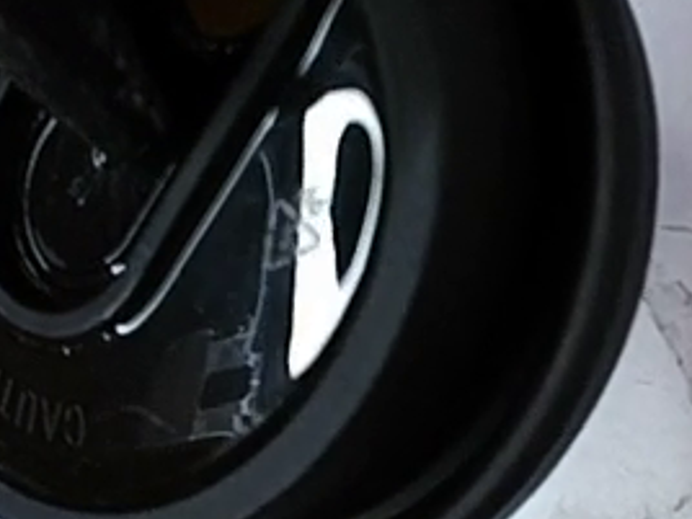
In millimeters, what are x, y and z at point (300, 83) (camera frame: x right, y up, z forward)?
(-4, 13, 67)

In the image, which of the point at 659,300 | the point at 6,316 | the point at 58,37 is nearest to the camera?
the point at 58,37

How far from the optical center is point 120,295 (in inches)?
2.90

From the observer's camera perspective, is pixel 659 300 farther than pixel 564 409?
Yes

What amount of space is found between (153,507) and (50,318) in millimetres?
21

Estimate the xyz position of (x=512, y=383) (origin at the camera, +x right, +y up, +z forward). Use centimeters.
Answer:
(1.3, -1.0, 6.9)

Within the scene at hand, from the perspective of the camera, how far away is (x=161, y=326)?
2.84 inches

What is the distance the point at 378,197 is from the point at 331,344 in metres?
0.01

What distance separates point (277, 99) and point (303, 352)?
20 mm

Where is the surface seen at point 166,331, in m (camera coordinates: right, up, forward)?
(-0.015, -0.006, 0.072)

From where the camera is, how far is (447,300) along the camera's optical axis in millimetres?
62

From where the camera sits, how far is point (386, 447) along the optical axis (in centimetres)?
6.6

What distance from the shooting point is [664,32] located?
17.1 centimetres

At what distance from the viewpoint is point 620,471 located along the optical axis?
17.8 cm

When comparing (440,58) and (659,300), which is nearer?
(440,58)

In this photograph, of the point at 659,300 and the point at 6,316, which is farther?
the point at 659,300

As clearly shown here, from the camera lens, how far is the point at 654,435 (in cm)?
17.4

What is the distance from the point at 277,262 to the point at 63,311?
0.02 metres

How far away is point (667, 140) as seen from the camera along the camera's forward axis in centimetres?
17.2

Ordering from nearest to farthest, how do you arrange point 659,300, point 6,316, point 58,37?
point 58,37, point 6,316, point 659,300

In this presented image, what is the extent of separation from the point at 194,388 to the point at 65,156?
2.7 cm

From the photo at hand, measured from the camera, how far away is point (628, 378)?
0.578 feet

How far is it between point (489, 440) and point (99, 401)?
0.108ft
